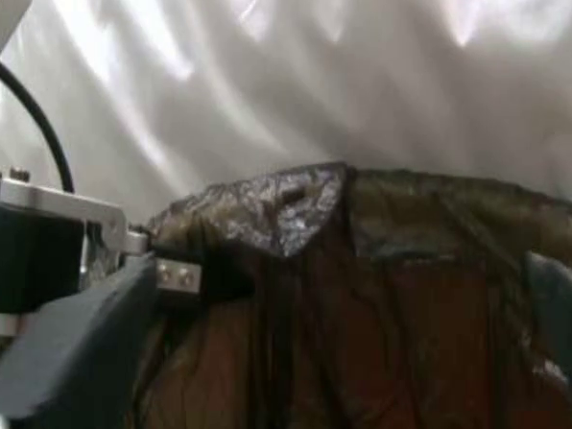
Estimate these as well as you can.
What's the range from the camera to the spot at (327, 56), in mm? 229
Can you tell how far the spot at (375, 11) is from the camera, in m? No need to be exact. 0.22
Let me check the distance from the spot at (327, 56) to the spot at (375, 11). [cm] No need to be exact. 3
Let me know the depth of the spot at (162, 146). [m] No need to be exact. 0.28
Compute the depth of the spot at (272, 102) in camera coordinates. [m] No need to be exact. 0.24
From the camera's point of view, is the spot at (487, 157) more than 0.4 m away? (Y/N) N
